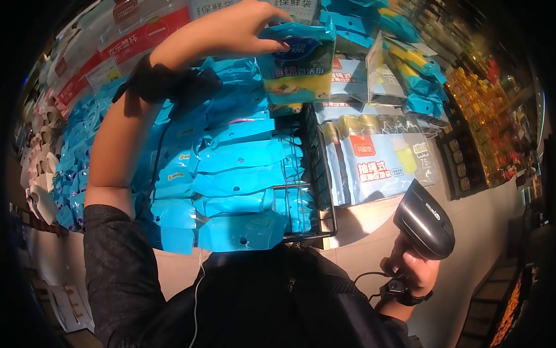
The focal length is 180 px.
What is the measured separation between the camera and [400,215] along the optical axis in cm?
14.1

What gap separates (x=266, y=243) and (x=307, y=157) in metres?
0.275

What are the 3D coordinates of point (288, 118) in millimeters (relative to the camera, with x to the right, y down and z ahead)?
(30, -160, 498)

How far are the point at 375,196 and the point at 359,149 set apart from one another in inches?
3.18

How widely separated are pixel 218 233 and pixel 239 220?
0.036 metres

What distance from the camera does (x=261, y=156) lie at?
0.879ft

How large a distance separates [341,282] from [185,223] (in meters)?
0.267

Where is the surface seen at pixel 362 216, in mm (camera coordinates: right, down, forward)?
(205, 103, 392)

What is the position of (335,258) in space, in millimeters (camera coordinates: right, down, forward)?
(470, 694, 1311)

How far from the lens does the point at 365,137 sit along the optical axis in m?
0.278

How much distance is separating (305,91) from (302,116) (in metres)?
0.202

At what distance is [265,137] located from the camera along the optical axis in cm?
28.6

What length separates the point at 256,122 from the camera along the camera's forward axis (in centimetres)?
27.1

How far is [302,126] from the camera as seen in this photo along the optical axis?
465 mm

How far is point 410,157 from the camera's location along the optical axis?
0.263 metres

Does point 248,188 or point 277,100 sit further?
point 277,100

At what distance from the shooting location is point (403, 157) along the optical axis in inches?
10.31

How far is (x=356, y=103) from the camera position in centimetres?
32.9

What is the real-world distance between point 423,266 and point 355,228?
0.246 m

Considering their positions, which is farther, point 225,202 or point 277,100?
point 277,100
